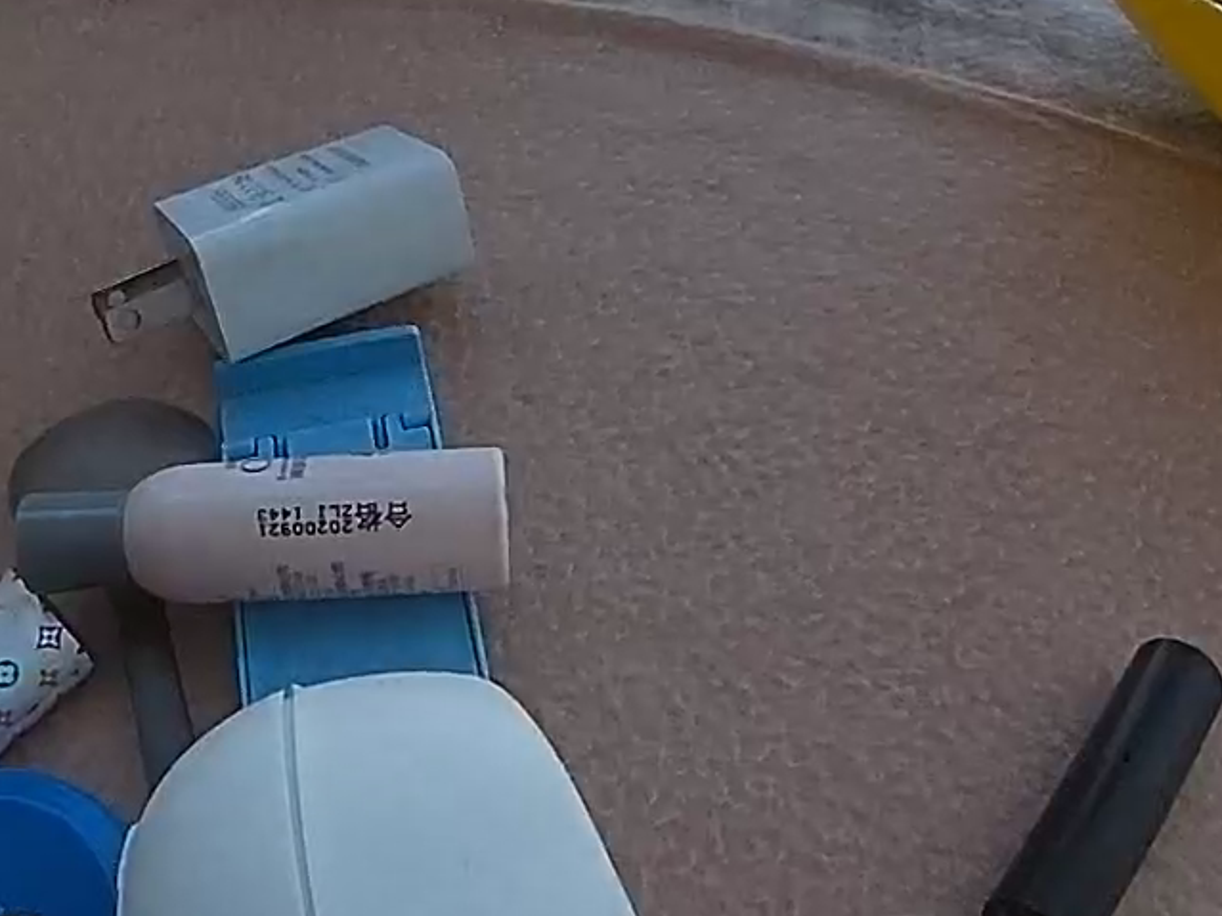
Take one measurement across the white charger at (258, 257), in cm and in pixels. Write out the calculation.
Real size ≈ 6.4 cm
Edge pixels: (98, 315), (460, 185)
Size in pixels = sqrt((460 - 98)^2 + (315 - 185)^2) = 385 px
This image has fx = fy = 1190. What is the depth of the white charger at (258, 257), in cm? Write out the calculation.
Depth = focal length * real size / size in pixels = 1190 * 6.4 / 385 = 19.8 cm
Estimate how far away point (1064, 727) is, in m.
0.163
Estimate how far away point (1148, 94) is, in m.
0.245
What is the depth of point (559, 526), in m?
0.185
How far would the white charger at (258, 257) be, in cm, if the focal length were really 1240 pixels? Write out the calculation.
Depth = focal length * real size / size in pixels = 1240 * 6.4 / 385 = 20.6 cm
